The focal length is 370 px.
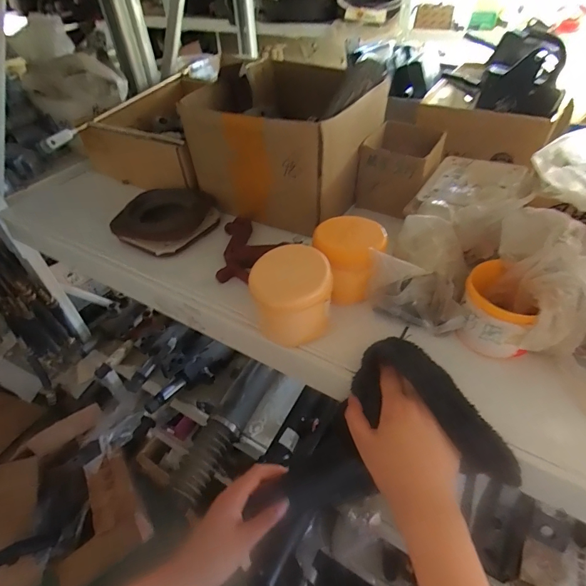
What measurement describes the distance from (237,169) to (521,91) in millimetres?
428

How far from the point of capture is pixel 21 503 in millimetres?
1176

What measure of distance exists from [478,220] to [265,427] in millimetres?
531

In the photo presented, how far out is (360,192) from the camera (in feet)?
1.963

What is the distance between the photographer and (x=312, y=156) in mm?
451

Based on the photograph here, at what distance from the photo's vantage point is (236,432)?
680mm

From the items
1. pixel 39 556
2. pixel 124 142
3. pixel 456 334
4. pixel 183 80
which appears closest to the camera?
pixel 456 334

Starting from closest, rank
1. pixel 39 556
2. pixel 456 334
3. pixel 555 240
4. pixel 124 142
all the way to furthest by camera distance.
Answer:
pixel 555 240 < pixel 456 334 < pixel 124 142 < pixel 39 556

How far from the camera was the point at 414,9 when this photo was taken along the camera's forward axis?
1.399 m

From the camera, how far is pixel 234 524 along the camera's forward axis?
37.3 centimetres

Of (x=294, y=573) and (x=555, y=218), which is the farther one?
(x=294, y=573)

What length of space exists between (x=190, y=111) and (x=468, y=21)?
1.409m

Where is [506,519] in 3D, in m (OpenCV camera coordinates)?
(0.321, 0.342, 0.561)

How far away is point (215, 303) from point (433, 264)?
26.2 centimetres

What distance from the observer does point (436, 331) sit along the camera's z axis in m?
0.406

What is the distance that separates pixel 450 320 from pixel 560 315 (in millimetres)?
95

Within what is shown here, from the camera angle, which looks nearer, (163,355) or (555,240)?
(555,240)

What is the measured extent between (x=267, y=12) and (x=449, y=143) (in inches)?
52.47

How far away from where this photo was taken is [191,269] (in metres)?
0.524

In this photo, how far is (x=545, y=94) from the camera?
1.772 ft

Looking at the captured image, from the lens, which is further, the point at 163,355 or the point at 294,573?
the point at 294,573

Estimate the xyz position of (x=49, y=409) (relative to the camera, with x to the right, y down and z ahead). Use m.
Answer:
(-0.857, 0.411, 1.311)

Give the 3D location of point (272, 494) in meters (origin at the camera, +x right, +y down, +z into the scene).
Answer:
(-0.023, 0.218, 0.403)
